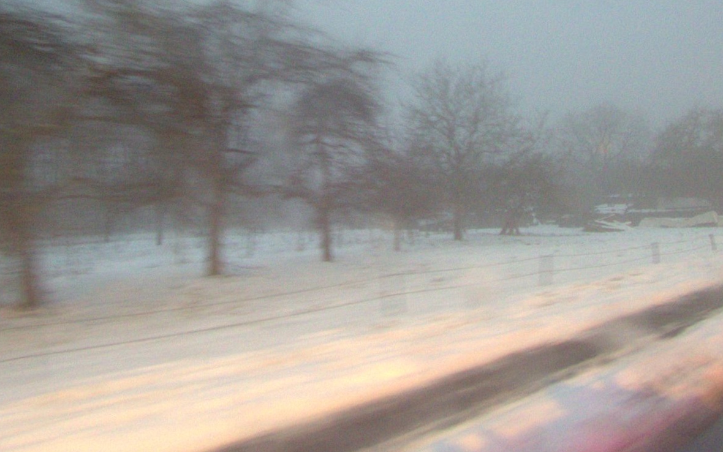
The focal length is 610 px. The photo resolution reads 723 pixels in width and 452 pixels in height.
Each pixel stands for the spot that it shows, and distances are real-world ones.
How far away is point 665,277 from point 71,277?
1403 cm

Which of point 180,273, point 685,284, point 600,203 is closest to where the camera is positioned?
point 685,284

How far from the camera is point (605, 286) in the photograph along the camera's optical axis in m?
8.05

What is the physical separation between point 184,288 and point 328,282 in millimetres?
2928

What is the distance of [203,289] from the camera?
11.8 m

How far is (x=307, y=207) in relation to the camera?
11.6 metres

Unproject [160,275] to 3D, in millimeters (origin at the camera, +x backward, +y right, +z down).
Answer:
(-15212, -5118, 1229)

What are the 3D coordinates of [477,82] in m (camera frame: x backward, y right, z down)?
(-30.10, 5.65, -6.78)

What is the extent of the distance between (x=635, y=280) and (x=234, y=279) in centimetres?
805

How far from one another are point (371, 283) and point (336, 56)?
481 centimetres

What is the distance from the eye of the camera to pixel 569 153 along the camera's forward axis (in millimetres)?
30394

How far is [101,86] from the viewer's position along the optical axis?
8.92m

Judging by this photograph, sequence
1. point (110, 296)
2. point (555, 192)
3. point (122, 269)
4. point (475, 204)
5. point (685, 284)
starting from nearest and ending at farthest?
point (685, 284)
point (110, 296)
point (122, 269)
point (475, 204)
point (555, 192)

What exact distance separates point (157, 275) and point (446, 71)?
1999 centimetres

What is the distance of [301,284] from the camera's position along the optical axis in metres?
12.2

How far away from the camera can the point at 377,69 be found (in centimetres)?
1544

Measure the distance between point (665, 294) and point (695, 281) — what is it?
1493 millimetres

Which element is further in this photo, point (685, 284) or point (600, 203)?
point (600, 203)

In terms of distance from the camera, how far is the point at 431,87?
30.1 meters

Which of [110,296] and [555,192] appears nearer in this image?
[110,296]

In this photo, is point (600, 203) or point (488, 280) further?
point (600, 203)

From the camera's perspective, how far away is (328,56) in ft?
39.5

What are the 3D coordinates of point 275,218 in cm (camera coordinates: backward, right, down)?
(-948, -136, -11)
